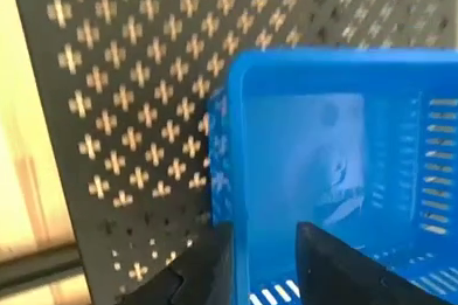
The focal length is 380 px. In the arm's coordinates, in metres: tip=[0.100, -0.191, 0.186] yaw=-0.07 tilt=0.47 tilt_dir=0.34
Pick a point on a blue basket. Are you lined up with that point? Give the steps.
Blue basket: pixel (376, 144)
Spot straight below the gripper: (200, 190)
Offset right in the image ≈ 0.104 m
Offset up in the image ≈ 0.014 m
Image right, in the arm's axes = (cos(yaw), sin(yaw)) = (cos(-0.07), sin(-0.07)) = (0.998, -0.070)
Image up, in the arm's axes = (-sin(yaw), cos(yaw)) = (0.070, 0.998)
Move = offset right · image right + offset up · image up = 0.104 · (0.998, -0.070) + 0.014 · (0.070, 0.998) = (0.105, 0.007) m
Goal = tip + move = (0.100, -0.191) + (0.105, 0.007) = (0.205, -0.184) m
Length of the move = √(0.105² + 0.007²) = 0.105 m
Lined up (within 0.02 m)? 0.105 ≥ 0.02, so no
